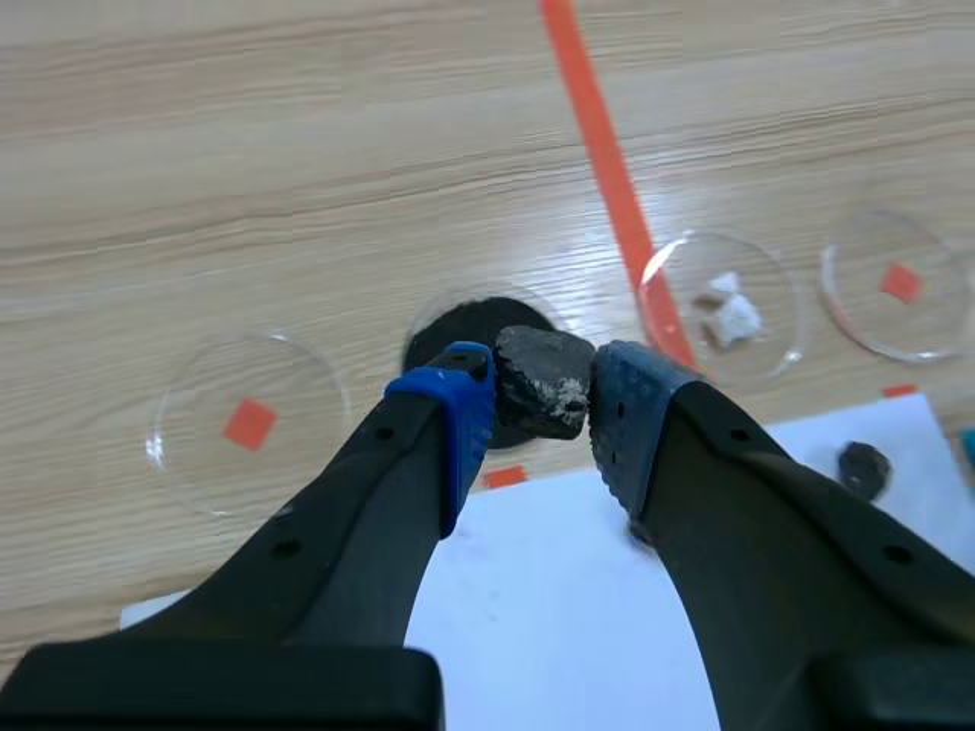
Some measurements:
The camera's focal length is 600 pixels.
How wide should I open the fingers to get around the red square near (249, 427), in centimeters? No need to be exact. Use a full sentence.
To grasp the red square near (249, 427), the gripper must open about 2cm.
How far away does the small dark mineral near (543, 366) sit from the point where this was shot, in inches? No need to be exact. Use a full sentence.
The z-distance from the camera to the small dark mineral near (543, 366) is 5in.
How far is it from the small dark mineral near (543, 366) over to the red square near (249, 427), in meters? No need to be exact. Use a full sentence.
The 3D distance between the small dark mineral near (543, 366) and the red square near (249, 427) comes to 0.20m.
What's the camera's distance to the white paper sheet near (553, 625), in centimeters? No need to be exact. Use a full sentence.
The estimated depth of the white paper sheet near (553, 625) from the camera is 27cm.
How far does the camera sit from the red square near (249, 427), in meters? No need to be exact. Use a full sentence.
The distance from the camera to the red square near (249, 427) is 0.29m.
